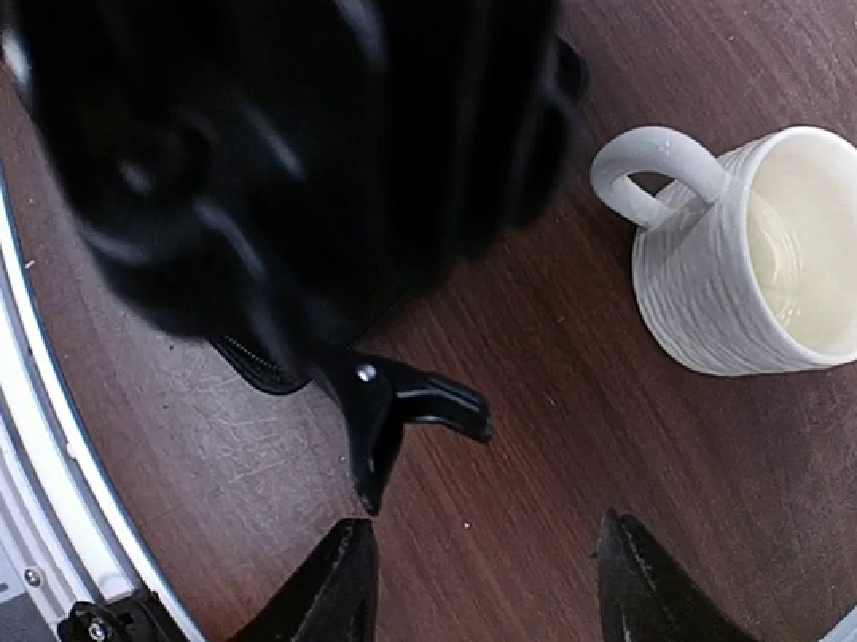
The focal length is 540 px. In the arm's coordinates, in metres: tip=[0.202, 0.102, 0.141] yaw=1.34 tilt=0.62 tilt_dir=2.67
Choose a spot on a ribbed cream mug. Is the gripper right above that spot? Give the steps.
Ribbed cream mug: at (766, 260)
Where the gripper would land: (436, 444)
Offset right in the image: about 0.150 m
Offset up in the image: about 0.075 m
Image right, in the arm's axes = (cos(yaw), sin(yaw)) = (cos(1.34), sin(1.34)) = (0.229, 0.973)
Image up, in the arm's axes = (-sin(yaw), cos(yaw)) = (-0.973, 0.229)
Move = offset right * image right + offset up * image up = 0.150 * (0.229, 0.973) + 0.075 * (-0.973, 0.229) = (-0.039, 0.163) m
Goal = tip + move = (0.202, 0.102) + (-0.039, 0.163) = (0.163, 0.265) m
Length of the move = sqrt((-0.039)^2 + 0.163^2) = 0.168 m
Lined up (within 0.02 m)? 0.168 >= 0.02, so no
